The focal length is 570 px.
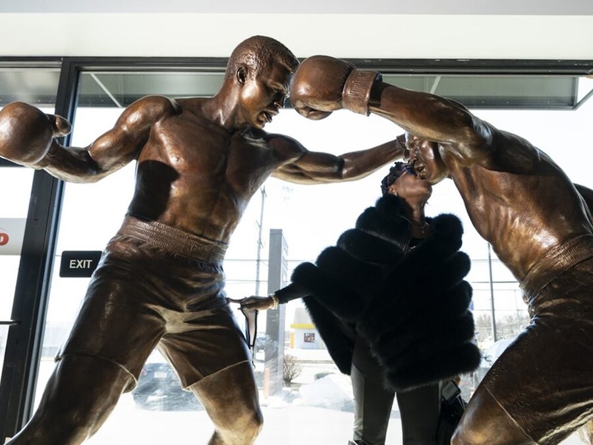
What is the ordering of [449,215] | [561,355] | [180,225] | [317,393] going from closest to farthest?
[561,355] < [180,225] < [449,215] < [317,393]

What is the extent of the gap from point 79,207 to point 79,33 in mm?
1044

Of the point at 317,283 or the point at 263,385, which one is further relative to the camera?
the point at 263,385

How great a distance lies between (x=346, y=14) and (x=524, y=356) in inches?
90.1

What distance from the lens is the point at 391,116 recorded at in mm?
1460

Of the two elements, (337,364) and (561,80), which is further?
(561,80)

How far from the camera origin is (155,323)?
1820 mm

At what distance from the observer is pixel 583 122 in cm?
364

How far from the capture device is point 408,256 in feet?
7.34

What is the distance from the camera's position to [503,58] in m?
3.63

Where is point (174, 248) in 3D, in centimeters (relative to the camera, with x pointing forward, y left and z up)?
(189, 40, -9)

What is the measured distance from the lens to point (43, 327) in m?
3.40

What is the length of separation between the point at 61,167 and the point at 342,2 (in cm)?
194

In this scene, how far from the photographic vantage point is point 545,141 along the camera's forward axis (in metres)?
3.57

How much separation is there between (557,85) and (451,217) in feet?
6.46

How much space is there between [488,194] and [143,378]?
8.04 feet

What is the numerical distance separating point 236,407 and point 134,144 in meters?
0.96

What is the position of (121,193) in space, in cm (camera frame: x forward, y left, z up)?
(354, 107, 18)

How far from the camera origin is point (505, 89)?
3692mm

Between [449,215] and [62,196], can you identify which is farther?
[62,196]

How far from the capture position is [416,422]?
211 cm

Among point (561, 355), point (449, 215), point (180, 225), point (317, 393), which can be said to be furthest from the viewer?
point (317, 393)

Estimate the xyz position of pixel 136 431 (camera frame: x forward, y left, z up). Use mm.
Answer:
(3213, 889, -1165)
